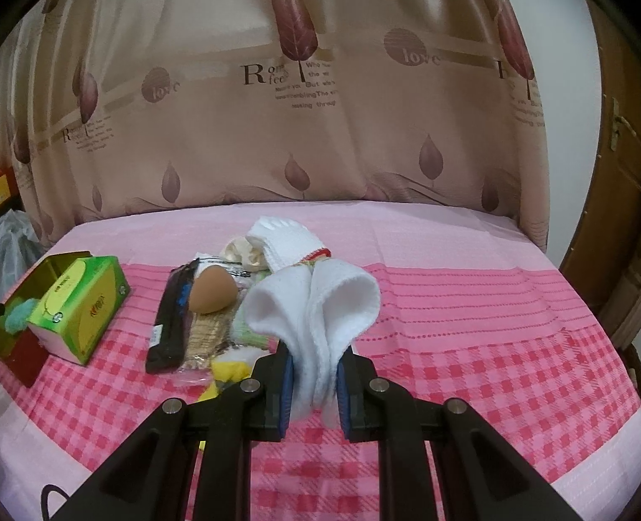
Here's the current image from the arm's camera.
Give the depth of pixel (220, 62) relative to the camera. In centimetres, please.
33.6 cm
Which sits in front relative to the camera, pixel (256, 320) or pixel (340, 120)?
pixel (256, 320)
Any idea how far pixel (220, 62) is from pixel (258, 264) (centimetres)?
38.9 cm
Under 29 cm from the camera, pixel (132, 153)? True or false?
false
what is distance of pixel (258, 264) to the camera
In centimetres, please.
26.3 cm
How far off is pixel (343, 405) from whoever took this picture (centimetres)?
7.3 cm
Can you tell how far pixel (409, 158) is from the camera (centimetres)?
44.7 cm
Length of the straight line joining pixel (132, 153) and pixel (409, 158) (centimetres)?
59.4 cm
